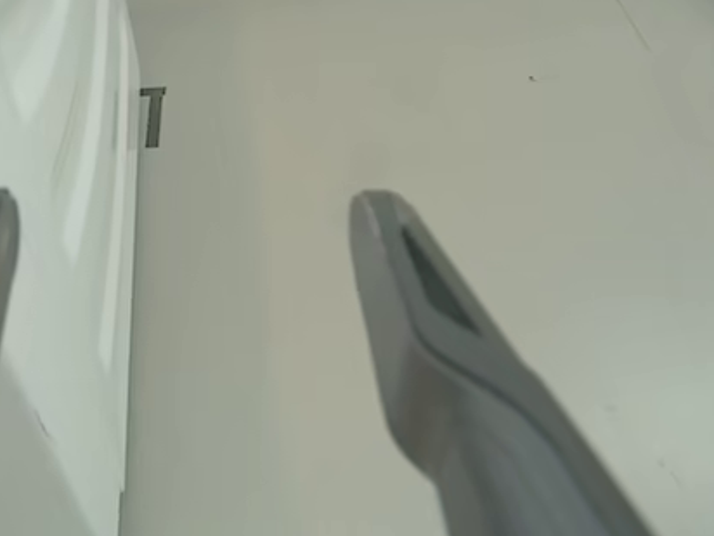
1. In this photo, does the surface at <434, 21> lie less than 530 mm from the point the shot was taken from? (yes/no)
No.
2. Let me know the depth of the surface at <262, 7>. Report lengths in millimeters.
It's 859 mm away.
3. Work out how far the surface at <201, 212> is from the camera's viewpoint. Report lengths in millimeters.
The surface at <201, 212> sits about 667 mm away.
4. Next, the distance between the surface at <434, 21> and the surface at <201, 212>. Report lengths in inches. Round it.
Close to 13 in.
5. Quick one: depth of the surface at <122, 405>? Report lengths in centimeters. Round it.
I'd estimate 52 cm.
